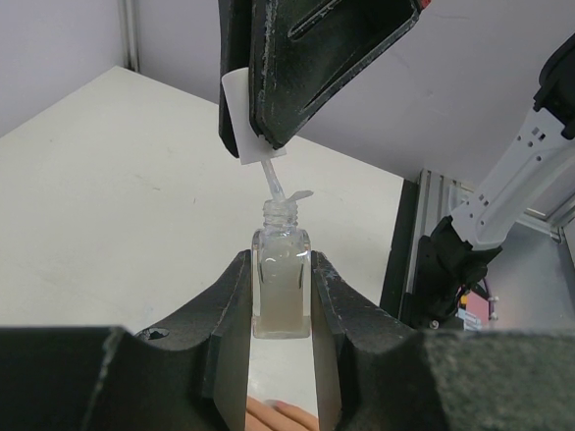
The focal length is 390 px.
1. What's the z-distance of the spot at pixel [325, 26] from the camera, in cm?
~13.1 cm.
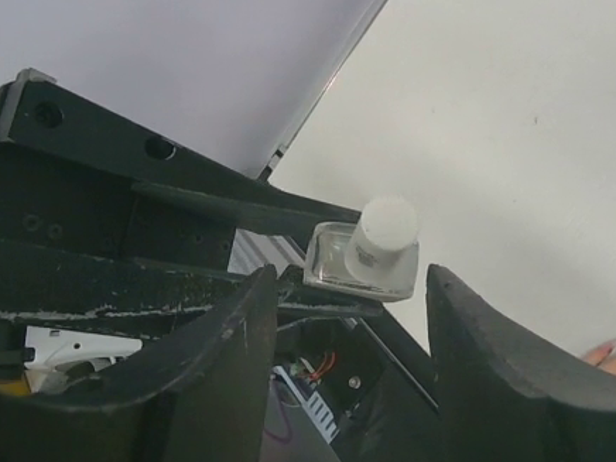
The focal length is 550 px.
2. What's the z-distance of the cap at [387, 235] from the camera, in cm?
~13.9 cm.
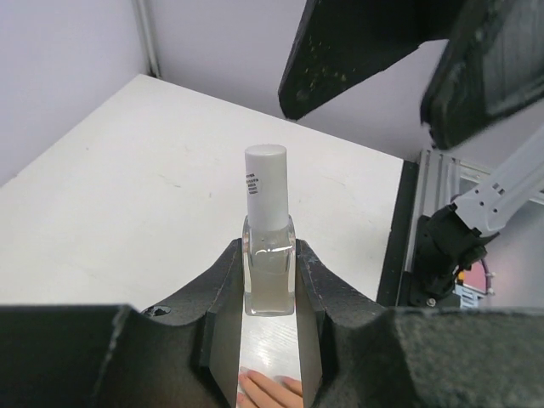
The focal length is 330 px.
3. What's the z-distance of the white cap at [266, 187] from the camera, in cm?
~11.9 cm.
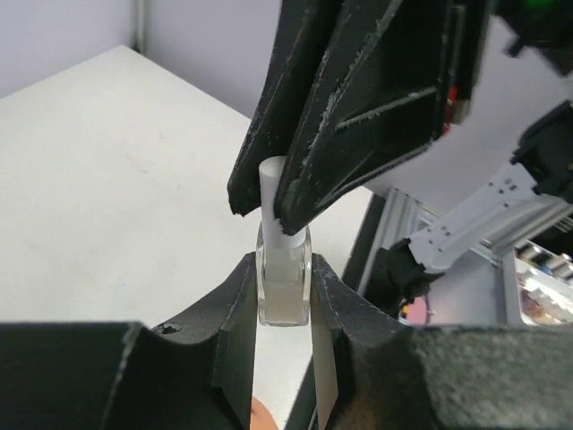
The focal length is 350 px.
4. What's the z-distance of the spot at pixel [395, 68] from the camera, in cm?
~12.9 cm.
